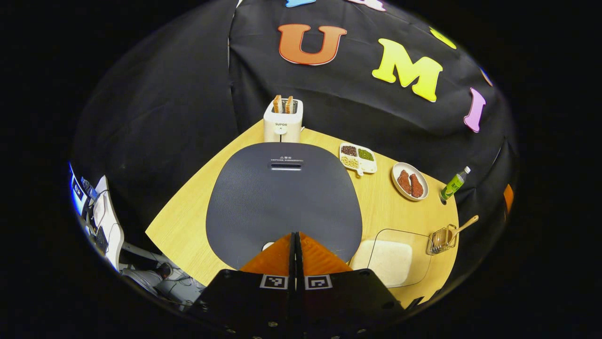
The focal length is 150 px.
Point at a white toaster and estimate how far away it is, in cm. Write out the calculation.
Position in the image: (282, 120)
Edge pixels: (263, 118), (302, 119)
Apparent size = sqrt((302 - 263)^2 + (119 - 118)^2) = 39 px
True size ≈ 10.7 cm
Distance from the camera = focal length * true size / apparent size = 150 * 10.7 / 39 = 41.2 cm
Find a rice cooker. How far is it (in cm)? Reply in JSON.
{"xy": [282, 197], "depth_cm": 19.0}
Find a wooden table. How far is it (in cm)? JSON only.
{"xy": [188, 221], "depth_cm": 29.1}
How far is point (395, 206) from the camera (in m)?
0.399
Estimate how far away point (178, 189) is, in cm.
69.3
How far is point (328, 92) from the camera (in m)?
0.577
